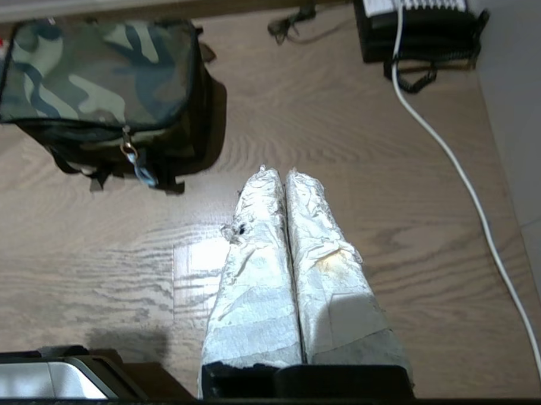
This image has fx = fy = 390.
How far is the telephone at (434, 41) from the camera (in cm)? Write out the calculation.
True span ≈ 21.6 cm
Endpoints: (360, 41), (479, 41)
Span in the image = 479 - 360 = 119 px
Depth = focal length × true span / span in the image = 390 × 21.6 / 119 = 70.8 cm
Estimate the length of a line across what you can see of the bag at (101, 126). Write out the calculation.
True span ≈ 28.8 cm
Endpoints: (98, 184), (107, 22)
Span in the image = √((107 - 98)² + (184 - 22)²) = 162 px
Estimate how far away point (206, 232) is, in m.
0.694
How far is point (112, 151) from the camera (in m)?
0.640
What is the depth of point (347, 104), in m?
0.743
